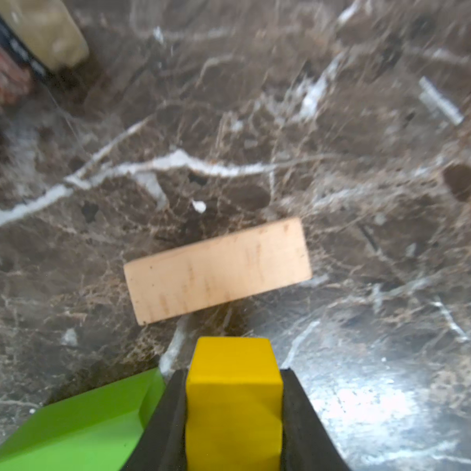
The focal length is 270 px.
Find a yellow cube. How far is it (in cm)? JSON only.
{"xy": [234, 381], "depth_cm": 8.0}
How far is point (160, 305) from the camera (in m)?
0.108
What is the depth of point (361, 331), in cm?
12.6
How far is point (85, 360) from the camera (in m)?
0.124
